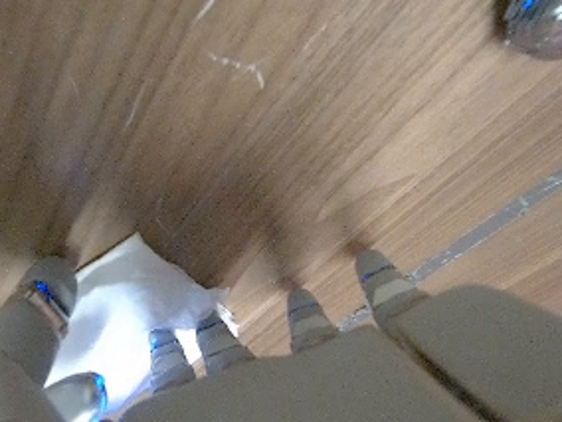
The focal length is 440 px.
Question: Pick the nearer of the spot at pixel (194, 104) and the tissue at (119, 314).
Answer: the spot at pixel (194, 104)

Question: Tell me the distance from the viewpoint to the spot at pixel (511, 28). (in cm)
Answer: roughly 13.7 cm

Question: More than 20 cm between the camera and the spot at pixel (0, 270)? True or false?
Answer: false

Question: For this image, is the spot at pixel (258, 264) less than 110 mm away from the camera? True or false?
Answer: false

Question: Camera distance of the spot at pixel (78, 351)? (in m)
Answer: roughly 0.151 m

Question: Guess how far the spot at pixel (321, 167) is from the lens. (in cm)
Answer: roughly 15.6 cm

